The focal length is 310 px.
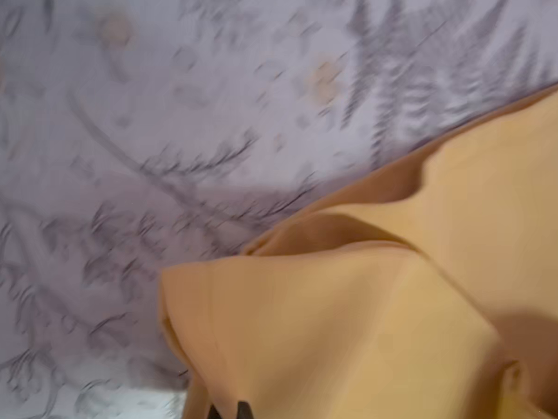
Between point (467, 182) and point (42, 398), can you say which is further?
point (467, 182)

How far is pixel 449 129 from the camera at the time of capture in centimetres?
16.5

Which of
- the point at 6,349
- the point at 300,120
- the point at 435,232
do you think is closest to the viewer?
the point at 6,349

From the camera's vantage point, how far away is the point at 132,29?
99 millimetres

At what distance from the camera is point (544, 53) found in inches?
7.55

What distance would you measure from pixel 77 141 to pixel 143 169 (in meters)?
0.021

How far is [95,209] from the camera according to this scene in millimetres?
96

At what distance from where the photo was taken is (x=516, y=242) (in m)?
0.184

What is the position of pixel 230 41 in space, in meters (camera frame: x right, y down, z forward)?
(-0.018, -0.055, 0.114)

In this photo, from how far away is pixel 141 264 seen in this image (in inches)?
4.05

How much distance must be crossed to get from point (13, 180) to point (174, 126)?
5.2cm

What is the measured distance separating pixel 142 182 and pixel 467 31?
0.526 ft

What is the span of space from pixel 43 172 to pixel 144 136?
0.033 metres

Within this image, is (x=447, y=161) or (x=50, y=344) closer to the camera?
(x=50, y=344)

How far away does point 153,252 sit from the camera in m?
0.105

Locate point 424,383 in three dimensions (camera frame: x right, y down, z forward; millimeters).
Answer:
(65, 74, 147)

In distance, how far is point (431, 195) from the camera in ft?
0.509

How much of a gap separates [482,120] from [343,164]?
0.265 ft

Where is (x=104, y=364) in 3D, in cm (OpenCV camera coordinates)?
(-6.2, 5.1, 9.8)

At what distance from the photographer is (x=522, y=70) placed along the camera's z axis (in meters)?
0.185

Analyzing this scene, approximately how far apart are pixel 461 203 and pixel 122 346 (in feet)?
0.535

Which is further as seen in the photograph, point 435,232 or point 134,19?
point 435,232

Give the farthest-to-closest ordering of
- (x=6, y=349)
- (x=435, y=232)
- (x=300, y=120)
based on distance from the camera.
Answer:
(x=435, y=232)
(x=300, y=120)
(x=6, y=349)
